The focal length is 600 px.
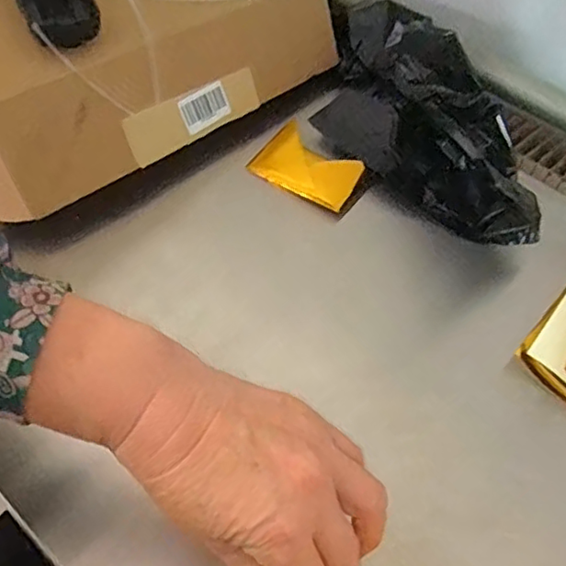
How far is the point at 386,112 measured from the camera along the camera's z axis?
1.816 ft

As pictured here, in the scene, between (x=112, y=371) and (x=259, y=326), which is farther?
(x=259, y=326)

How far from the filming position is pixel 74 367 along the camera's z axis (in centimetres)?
24.4

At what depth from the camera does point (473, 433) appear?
1.259 ft

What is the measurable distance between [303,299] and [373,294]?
54 millimetres

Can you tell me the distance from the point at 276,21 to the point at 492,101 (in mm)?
204

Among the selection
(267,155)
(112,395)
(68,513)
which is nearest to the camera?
(112,395)

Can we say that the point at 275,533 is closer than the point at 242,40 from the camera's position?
Yes

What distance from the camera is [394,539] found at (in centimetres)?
34.0

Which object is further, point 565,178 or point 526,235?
point 565,178

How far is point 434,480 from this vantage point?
1.197 feet

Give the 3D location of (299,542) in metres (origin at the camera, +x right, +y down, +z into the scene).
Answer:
(0.007, 0.109, 0.253)

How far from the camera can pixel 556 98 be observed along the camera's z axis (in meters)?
0.567

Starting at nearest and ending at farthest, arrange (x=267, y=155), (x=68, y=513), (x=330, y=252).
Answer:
(x=68, y=513)
(x=330, y=252)
(x=267, y=155)

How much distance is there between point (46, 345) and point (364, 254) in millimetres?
292

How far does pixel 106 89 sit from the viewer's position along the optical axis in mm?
450

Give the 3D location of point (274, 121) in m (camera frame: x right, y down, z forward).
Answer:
(-0.008, -0.148, 0.552)

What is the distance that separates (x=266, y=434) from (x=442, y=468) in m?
0.156

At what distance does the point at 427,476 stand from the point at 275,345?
0.130 meters

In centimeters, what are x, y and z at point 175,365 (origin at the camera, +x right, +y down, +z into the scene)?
(-4.8, 3.6, 26.7)

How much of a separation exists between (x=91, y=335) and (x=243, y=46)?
0.359m

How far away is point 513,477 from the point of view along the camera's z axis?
0.368m

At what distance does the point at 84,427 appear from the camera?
25.1 cm
